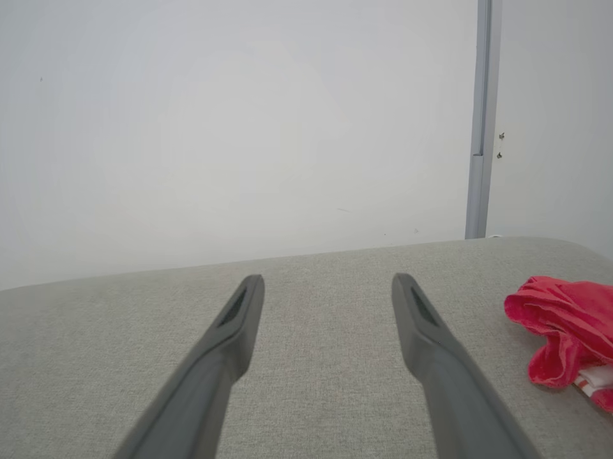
In three-dimensional space, how far apart are pixel column 548, row 21 and pixel column 351, row 58 in centimeters?
=> 34.5 cm
From the camera's point of view, which is nearer: pixel column 51, row 299 or pixel column 180, row 191?
=> pixel column 51, row 299
Where along the depth axis is pixel column 548, row 21, counting from the camera in centimeters?
=> 50.2 cm
I'd like the distance from the camera to pixel column 110, row 168. (in centimeters)
=> 63.6 cm
how far between pixel column 236, row 135 and pixel column 110, row 168
(in centimeters)
=> 26.6 cm
Please report the distance between the lens and pixel column 236, row 135. (in centimeters)
=> 60.2 cm
Estimate the camera's range to pixel column 433, row 155. (in centimeters)
=> 60.1 cm
